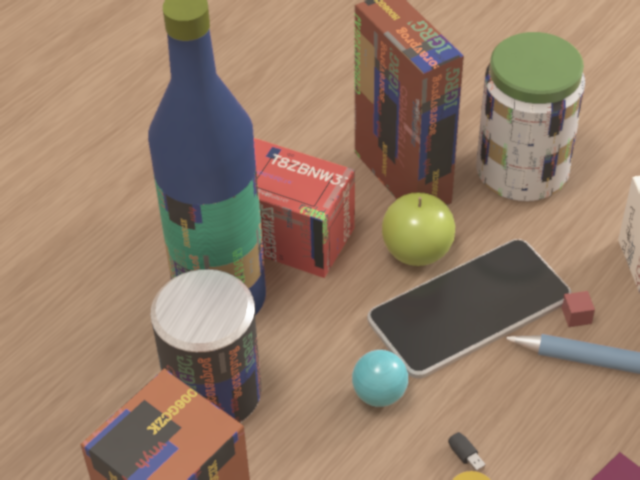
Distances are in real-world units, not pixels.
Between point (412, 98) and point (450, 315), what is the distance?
176 millimetres

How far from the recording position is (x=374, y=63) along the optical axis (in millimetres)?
1088

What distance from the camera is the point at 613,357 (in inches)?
40.61

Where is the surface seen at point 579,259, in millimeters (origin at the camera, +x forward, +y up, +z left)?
(1117, -16, -217)

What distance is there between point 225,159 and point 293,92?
334 millimetres

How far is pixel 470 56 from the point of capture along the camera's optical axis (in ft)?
4.22

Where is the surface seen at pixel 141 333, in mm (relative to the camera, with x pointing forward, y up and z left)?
(1075, -75, 144)

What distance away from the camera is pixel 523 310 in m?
1.07

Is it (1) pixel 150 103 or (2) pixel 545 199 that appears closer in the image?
(2) pixel 545 199

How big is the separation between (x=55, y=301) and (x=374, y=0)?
358mm

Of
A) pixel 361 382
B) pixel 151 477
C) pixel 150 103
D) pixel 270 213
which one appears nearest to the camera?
pixel 151 477

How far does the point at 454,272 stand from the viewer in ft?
3.61

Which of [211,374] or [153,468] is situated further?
[211,374]

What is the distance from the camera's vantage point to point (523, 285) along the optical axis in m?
1.09

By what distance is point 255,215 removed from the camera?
3.305ft

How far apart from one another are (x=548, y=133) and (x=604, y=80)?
0.20 meters

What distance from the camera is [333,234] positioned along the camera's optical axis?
1092 mm
